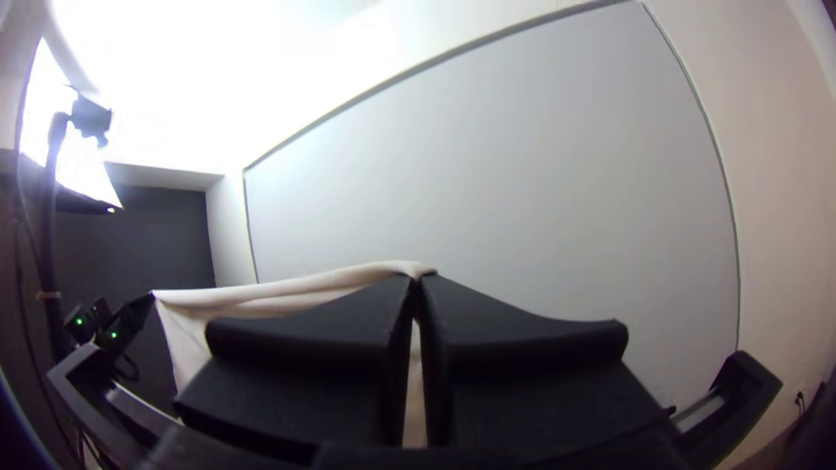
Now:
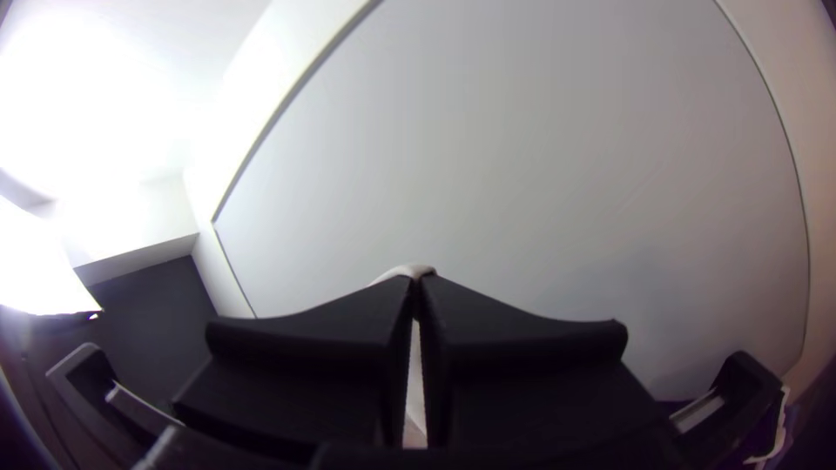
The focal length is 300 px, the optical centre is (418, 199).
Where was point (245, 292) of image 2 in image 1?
[253, 245]
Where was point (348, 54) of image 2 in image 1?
[422, 80]
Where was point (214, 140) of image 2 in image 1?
[273, 102]
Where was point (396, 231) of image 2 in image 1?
[418, 225]
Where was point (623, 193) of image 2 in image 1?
[590, 245]
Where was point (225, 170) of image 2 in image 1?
[276, 131]
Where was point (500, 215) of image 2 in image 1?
[499, 235]
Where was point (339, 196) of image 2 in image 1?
[380, 185]
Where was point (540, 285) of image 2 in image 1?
[513, 294]
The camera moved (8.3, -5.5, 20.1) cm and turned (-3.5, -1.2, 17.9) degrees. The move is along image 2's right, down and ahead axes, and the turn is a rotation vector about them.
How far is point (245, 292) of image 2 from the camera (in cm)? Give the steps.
Match in image 1: (253, 245)
Lens distortion: too large to triangulate
Estimated depth: about 106.7 cm
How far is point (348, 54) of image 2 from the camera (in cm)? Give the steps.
Match in image 1: (422, 80)
Lens distortion: too large to triangulate
Estimated depth: about 68.5 cm
